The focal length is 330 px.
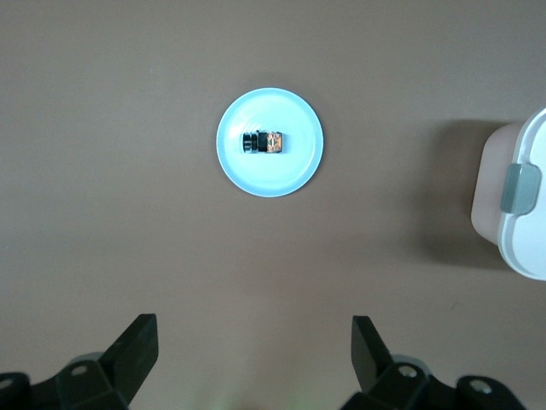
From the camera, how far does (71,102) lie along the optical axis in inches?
23.75

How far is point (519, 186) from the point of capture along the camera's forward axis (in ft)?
1.37

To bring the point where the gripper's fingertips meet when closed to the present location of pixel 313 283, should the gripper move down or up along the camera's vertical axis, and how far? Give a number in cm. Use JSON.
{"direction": "down", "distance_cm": 7.9}

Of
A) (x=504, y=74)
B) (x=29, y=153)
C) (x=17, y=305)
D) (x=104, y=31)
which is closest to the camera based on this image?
(x=504, y=74)

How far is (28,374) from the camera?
71.0 cm

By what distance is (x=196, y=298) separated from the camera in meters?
0.65

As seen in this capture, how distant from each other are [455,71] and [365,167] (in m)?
0.21

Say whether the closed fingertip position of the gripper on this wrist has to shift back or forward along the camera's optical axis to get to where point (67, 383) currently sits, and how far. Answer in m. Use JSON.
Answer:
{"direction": "back", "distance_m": 0.066}

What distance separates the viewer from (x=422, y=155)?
572mm

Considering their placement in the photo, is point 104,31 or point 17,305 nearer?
point 104,31

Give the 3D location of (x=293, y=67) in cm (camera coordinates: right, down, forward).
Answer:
(3.1, -24.2, 56.3)

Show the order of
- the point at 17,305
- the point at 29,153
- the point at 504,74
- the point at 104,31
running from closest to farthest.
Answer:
1. the point at 504,74
2. the point at 104,31
3. the point at 29,153
4. the point at 17,305

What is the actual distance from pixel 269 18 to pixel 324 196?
0.32 meters

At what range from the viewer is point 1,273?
2.209ft

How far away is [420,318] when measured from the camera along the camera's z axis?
0.62 metres

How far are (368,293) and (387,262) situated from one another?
6.9 cm

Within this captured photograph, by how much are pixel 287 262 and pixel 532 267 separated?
0.37 m

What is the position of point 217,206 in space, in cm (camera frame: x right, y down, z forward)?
(-10.9, -0.4, 61.6)

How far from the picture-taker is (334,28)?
54.8cm

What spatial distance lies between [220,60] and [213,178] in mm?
205

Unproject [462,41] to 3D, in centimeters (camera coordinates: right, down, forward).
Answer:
(30.6, -27.3, 53.6)

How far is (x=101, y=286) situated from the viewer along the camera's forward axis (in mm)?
663

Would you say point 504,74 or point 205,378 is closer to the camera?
point 504,74

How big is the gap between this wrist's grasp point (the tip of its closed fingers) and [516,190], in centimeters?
41.6

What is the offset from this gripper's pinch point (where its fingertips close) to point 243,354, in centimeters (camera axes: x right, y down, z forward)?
(-5.4, 23.2, 50.0)

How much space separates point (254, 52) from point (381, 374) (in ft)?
1.84
